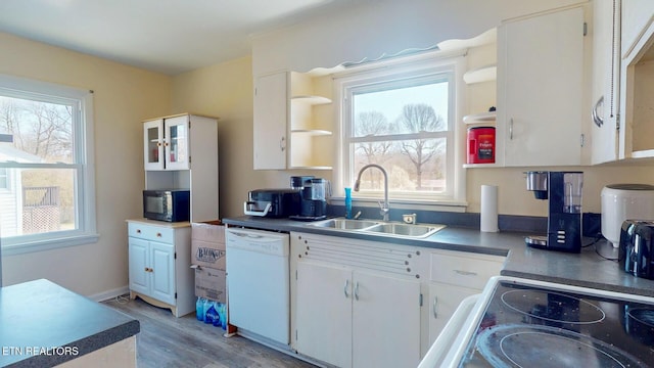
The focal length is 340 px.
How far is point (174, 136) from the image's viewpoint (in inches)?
127

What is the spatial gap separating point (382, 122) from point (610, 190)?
4.95 ft

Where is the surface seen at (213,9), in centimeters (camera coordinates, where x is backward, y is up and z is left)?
(-232, 121, 79)

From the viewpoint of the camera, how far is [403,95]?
8.37ft

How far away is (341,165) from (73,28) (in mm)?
2355

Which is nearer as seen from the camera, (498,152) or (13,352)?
(13,352)

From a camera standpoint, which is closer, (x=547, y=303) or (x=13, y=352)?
(x=13, y=352)

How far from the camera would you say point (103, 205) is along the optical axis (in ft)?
11.1

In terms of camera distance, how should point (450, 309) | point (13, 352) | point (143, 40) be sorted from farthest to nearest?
1. point (143, 40)
2. point (450, 309)
3. point (13, 352)

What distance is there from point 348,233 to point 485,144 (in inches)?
38.4

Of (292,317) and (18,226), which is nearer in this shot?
(292,317)

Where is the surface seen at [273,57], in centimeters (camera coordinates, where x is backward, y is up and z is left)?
(-268, 101, 43)

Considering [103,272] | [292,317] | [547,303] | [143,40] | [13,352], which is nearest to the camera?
[13,352]

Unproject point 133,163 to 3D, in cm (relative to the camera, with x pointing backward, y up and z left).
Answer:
(-363, 23, 209)

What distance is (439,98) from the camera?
240 centimetres

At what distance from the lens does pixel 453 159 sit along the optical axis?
234 cm

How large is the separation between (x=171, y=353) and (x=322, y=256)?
134 cm

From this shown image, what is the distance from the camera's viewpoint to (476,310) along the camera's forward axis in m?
0.91

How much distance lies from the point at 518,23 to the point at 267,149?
188 cm

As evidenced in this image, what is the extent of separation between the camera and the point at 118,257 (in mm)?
3502

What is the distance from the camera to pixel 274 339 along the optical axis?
2.36 metres

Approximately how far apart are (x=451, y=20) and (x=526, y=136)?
0.80m

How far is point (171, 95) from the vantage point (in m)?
3.96
